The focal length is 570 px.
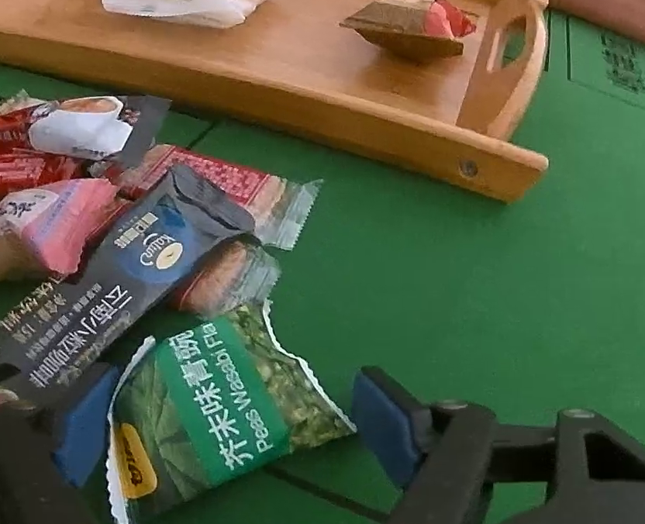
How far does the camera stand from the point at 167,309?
7.32 inches

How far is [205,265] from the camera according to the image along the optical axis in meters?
0.194

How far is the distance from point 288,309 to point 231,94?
11.5cm

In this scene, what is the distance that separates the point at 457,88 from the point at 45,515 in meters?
0.294

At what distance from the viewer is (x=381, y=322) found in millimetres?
197

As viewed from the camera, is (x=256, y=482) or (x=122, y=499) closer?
(x=122, y=499)

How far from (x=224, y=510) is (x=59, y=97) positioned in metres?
0.235

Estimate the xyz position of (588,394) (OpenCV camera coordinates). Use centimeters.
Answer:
(9.4, 4.6, 18.3)

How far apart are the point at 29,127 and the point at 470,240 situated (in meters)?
0.186

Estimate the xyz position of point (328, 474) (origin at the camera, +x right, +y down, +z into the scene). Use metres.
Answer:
(0.003, 0.059, 0.153)

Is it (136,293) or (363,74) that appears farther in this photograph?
(363,74)

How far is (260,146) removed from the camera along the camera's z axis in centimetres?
25.9

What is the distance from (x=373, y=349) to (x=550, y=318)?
72 mm

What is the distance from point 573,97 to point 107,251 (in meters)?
0.304

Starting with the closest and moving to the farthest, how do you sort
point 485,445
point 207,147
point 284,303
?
point 485,445
point 284,303
point 207,147

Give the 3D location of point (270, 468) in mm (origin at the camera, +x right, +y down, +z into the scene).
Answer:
(-13, 56, 149)

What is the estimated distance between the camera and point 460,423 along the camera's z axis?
3.69 inches

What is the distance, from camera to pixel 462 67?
322mm

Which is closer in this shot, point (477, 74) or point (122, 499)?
point (122, 499)

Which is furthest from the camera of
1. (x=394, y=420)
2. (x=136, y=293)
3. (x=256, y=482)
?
(x=136, y=293)

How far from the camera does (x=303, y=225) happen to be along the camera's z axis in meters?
0.222

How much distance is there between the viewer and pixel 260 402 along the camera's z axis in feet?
0.462

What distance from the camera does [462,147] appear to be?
9.21 inches
